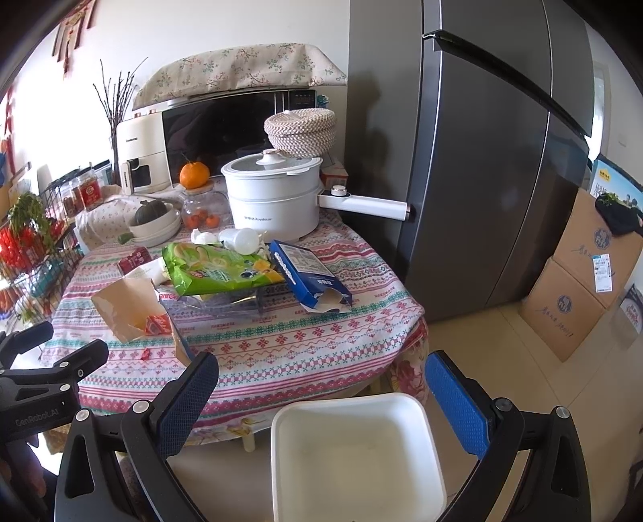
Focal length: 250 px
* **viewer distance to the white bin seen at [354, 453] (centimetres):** 39.2
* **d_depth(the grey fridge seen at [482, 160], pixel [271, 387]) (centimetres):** 11.7
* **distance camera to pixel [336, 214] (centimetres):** 75.6
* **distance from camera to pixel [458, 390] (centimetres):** 7.7
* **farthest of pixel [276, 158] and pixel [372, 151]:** pixel [372, 151]
